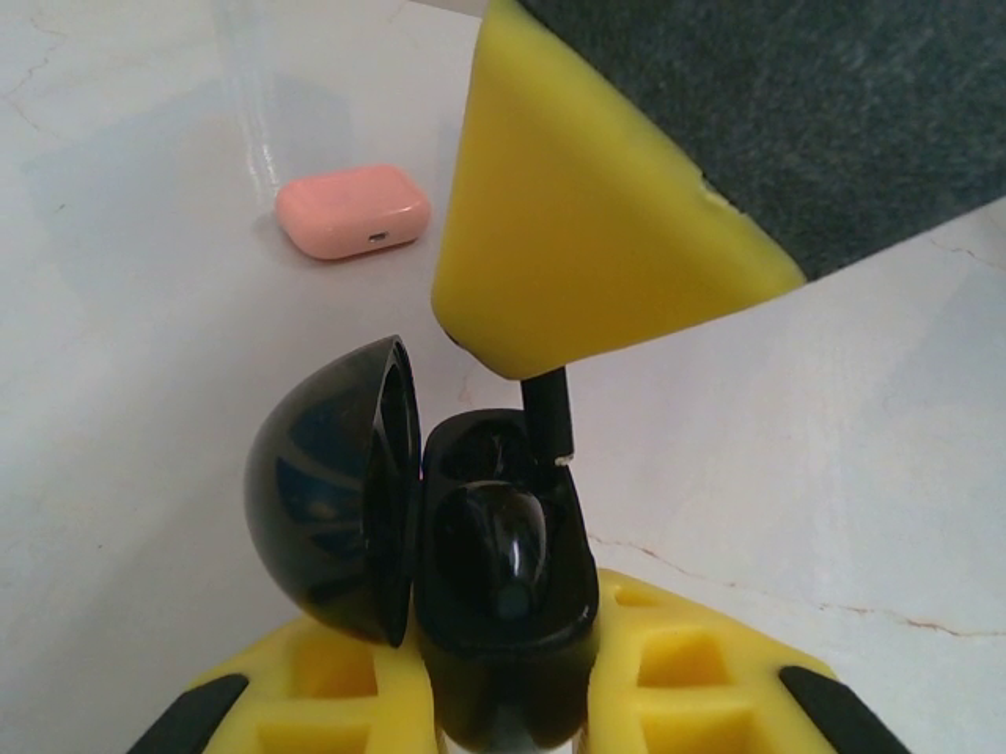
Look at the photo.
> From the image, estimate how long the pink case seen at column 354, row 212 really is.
approx. 6.0 cm
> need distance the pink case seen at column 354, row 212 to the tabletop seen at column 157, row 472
approx. 12.3 cm
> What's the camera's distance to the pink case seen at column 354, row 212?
approx. 24.4 cm
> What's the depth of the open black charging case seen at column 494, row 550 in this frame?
approx. 6.1 cm
